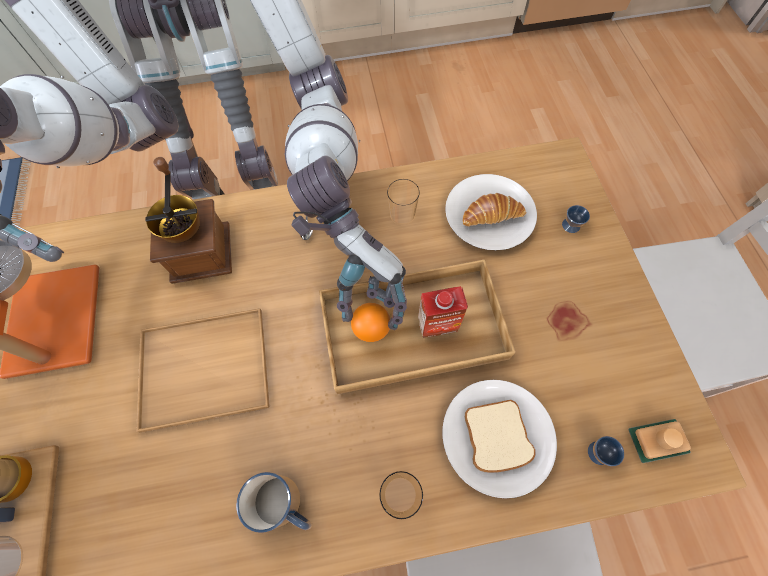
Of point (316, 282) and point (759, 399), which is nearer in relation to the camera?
point (316, 282)

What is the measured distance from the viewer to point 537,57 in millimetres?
2284

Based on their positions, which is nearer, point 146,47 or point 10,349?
point 10,349

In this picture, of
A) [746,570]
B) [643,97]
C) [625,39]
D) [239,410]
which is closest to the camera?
[239,410]

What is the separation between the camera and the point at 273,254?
0.976 meters

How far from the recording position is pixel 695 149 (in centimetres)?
202.2

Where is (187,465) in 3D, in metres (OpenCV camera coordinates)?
(-0.350, 0.316, 0.800)

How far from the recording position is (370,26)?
6.882 feet

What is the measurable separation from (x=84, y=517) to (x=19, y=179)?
1896 mm

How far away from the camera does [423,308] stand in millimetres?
790

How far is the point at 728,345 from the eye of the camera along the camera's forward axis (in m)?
1.177

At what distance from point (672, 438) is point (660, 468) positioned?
0.067 metres

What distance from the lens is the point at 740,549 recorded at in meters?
1.376

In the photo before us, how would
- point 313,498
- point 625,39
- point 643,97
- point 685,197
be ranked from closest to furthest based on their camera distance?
point 313,498 < point 685,197 < point 643,97 < point 625,39

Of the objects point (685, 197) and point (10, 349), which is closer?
point (10, 349)

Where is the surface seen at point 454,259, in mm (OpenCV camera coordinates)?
(151, -61, 963)

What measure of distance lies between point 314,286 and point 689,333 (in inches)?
39.22

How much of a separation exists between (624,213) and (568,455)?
1.424 m

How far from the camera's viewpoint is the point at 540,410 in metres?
0.813

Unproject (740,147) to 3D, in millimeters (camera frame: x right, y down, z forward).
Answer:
(1604, -632, 2022)

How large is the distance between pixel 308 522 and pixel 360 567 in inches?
4.66

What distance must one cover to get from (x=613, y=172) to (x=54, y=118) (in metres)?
2.003

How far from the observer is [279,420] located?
0.830 m
